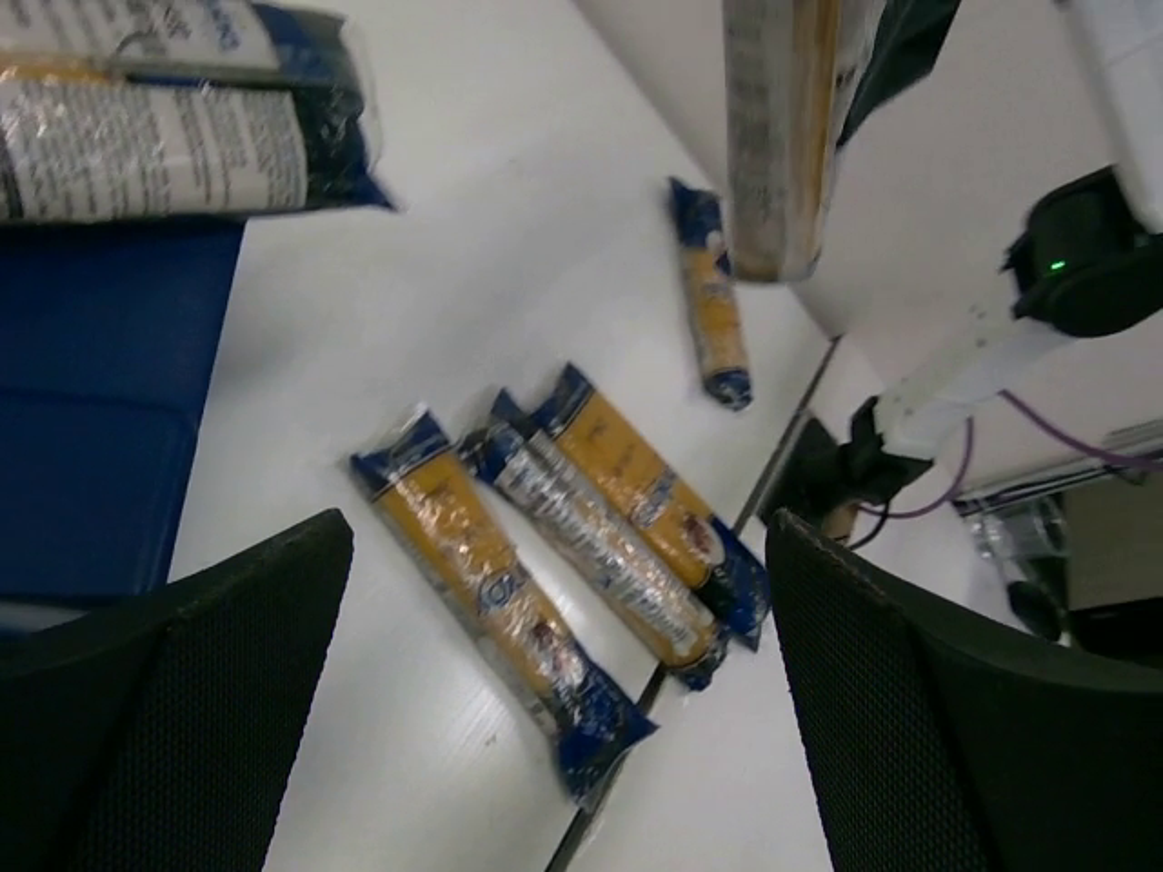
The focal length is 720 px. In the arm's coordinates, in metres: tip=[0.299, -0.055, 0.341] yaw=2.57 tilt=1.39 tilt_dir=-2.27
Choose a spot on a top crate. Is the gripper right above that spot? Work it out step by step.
Top crate: at (109, 318)
Spot straight below the gripper: (230, 692)
Gap right in the picture ≈ -0.095 m
Gap up in the picture ≈ 0.084 m
Picture right, in the arm's axes = (cos(yaw), sin(yaw)) = (cos(2.57), sin(2.57)) = (-0.841, 0.541)
Picture up, in the arm's axes = (-sin(yaw), cos(yaw)) = (-0.541, -0.841)
Move = gap right × picture right + gap up × picture up = -0.095 × (-0.841, 0.541) + 0.084 × (-0.541, -0.841) = (0.034, -0.122) m
Target = tip + move = (0.299, -0.055) + (0.034, -0.122) = (0.333, -0.177) m
Distance to move = √(0.034² + (-0.122)²) = 0.127 m
Lined up (within 0.02 m)? 0.127 ≥ 0.02, so no
